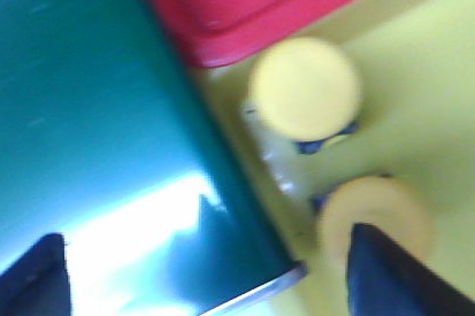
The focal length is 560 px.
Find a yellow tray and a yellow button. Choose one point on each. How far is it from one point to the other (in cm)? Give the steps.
Yellow tray: pixel (462, 47), depth: about 26.7 cm
Yellow button: pixel (304, 82), depth: about 20.3 cm
Difference in the image plane: about 8.8 cm
Depth difference = 26.7 - 20.3 = 6.4 cm
Straight-line distance = sqrt(difference in the image plane^2 + depth difference^2) = sqrt(8.8^2 + 6.4^2) = 10.9 cm
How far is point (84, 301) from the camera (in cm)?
21.7
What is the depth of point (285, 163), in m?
0.277
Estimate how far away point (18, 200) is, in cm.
22.5
